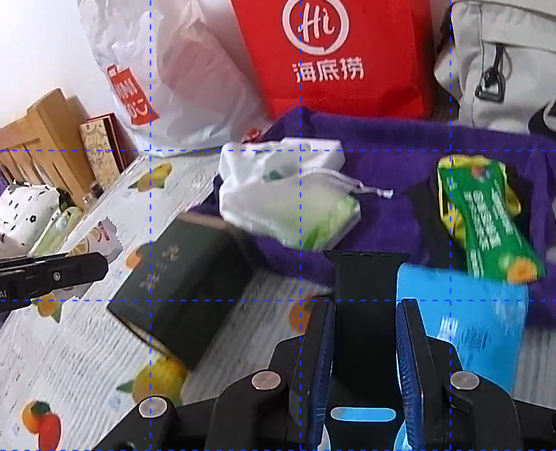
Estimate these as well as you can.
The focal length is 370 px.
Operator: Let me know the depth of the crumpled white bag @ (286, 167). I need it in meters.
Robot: 0.383 meters
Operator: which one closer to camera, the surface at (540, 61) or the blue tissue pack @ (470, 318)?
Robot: the blue tissue pack @ (470, 318)
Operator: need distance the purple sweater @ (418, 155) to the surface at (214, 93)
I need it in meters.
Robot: 0.292 meters
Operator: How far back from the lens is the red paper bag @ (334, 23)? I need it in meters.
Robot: 0.380 meters
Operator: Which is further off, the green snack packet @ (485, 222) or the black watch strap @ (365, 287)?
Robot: the green snack packet
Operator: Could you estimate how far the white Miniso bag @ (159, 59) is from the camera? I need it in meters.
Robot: 0.436 meters
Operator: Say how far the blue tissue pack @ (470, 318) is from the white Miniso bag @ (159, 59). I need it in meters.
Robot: 0.455 meters
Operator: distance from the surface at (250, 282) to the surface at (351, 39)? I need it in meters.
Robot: 0.291 meters
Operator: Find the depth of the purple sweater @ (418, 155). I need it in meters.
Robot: 0.388 meters
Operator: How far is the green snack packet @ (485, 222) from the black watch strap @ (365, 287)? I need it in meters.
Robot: 0.173 meters
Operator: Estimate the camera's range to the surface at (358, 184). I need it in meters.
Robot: 0.354 meters
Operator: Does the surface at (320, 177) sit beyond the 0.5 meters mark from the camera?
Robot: no
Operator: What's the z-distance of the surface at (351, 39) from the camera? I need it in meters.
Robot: 0.386 meters
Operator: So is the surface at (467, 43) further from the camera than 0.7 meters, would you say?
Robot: no
